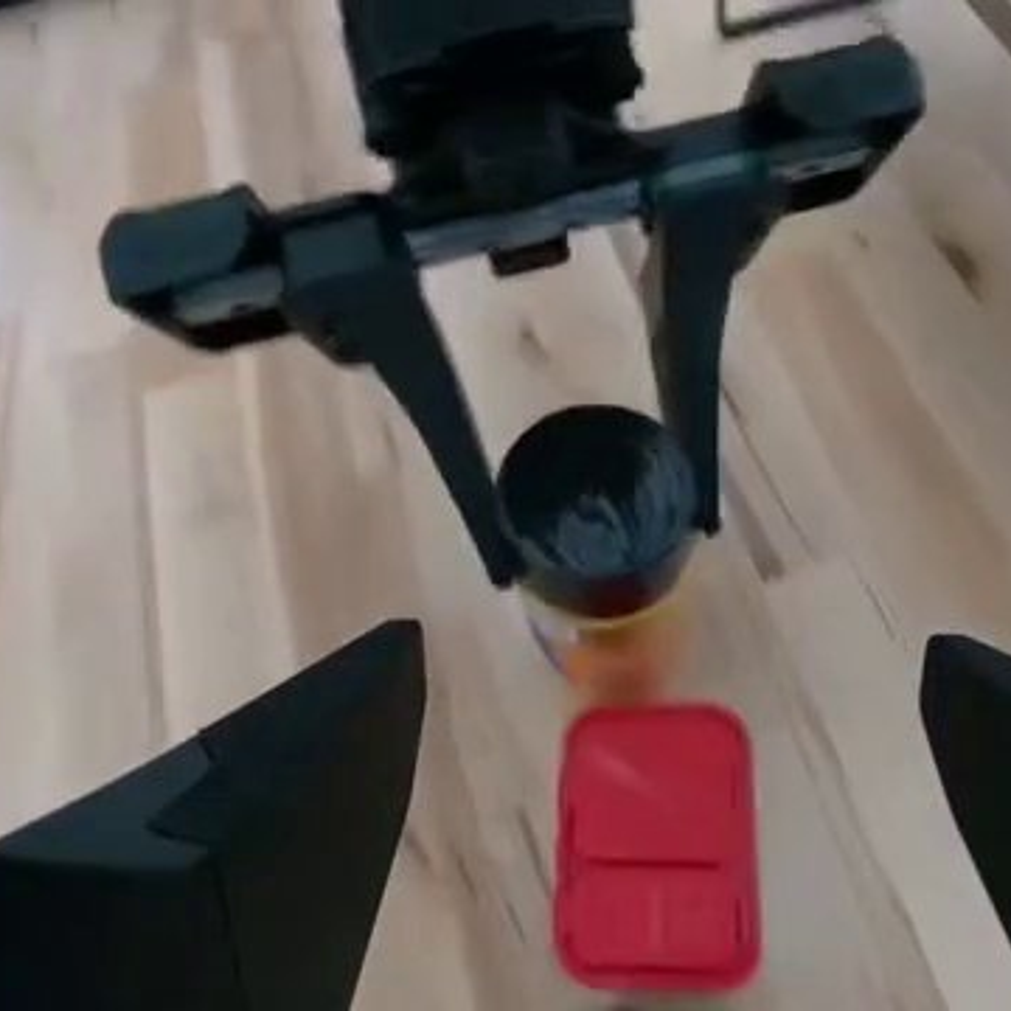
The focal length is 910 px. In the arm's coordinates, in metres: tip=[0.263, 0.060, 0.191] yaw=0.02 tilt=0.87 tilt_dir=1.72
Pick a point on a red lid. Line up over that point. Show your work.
Red lid: pixel (655, 900)
Spot straight below the gripper: (715, 840)
Error right in the picture: about -0.014 m
Error up in the picture: about -0.014 m
Picture right, in the arm's axes = (cos(yaw), sin(yaw)) = (cos(0.02), sin(0.02)) = (1.000, 0.020)
Picture up, in the arm's axes = (-sin(yaw), cos(yaw)) = (-0.020, 1.000)
Move = error right * picture right + error up * picture up = -0.014 * (1.000, 0.020) + (-0.014) * (-0.020, 1.000) = (-0.014, -0.014) m
Target = tip + move = (0.263, 0.060) + (-0.014, -0.014) = (0.249, 0.046) m
Distance to move = sqrt((-0.014)^2 + (-0.014)^2) = 0.01980 m
Lined up to begin with (within 0.02 m)? 0.01980 < 0.02, so yes
